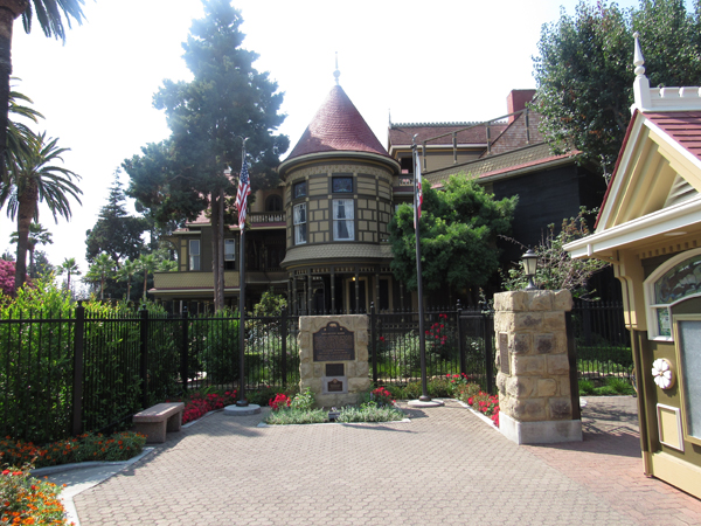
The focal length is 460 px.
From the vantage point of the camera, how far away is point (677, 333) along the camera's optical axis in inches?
206

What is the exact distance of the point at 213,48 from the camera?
22.7 m

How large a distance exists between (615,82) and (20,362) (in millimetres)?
18067

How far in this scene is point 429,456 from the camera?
693 cm

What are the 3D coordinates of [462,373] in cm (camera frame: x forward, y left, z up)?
(1166, -280, -277)

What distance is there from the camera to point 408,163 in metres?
30.9

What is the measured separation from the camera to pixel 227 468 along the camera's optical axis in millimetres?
6562

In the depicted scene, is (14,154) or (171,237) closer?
(14,154)

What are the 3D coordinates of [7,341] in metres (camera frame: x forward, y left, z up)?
(6.80, 5.02, -1.15)

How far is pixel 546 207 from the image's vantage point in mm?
19750

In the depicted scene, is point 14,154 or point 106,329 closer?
point 106,329

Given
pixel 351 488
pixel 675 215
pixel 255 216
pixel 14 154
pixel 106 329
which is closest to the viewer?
pixel 675 215

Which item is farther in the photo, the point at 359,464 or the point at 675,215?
the point at 359,464

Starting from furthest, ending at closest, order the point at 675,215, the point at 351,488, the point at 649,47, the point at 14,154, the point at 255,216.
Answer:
the point at 255,216 → the point at 14,154 → the point at 649,47 → the point at 351,488 → the point at 675,215

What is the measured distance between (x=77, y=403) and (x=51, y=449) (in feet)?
2.52

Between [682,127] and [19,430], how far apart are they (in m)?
9.55

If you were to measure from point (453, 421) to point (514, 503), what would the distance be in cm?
399

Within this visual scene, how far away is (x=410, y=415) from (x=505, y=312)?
10.6ft

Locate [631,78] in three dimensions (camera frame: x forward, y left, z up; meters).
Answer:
(15.28, -9.25, 6.06)

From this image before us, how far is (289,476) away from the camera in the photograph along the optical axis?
6141 mm

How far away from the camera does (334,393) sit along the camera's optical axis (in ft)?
33.6

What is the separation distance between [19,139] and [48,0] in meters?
9.84

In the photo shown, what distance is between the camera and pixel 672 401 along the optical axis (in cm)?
536
